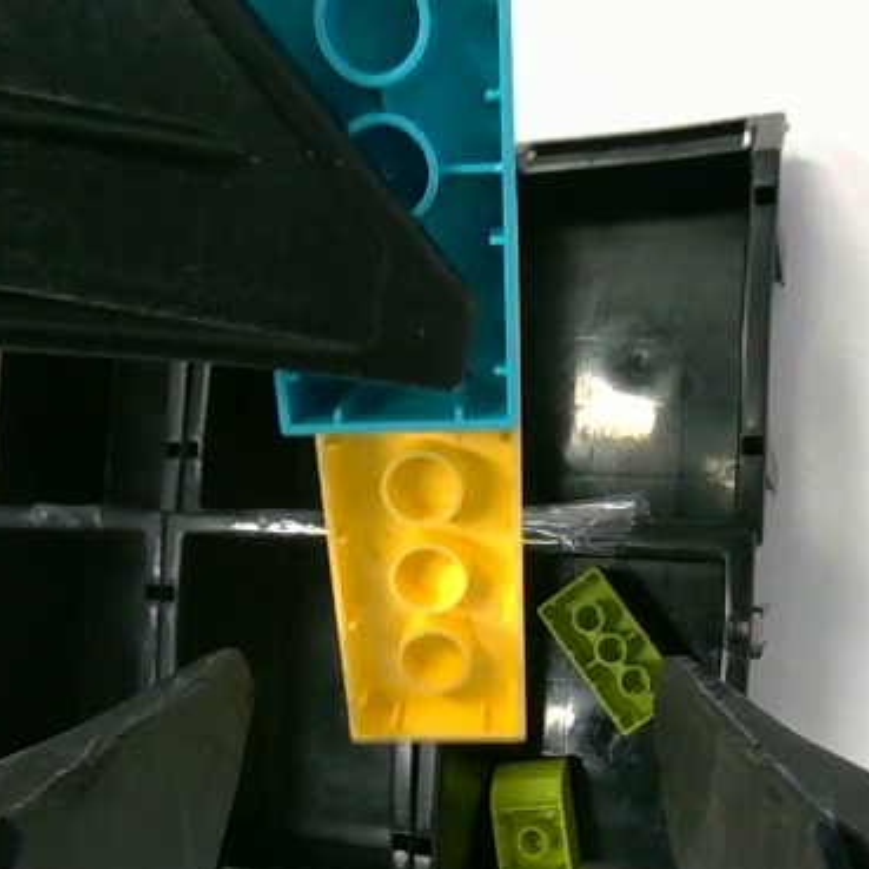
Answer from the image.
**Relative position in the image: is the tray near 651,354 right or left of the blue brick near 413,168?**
Right.

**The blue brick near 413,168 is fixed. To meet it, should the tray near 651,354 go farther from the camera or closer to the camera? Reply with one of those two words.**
Closer.

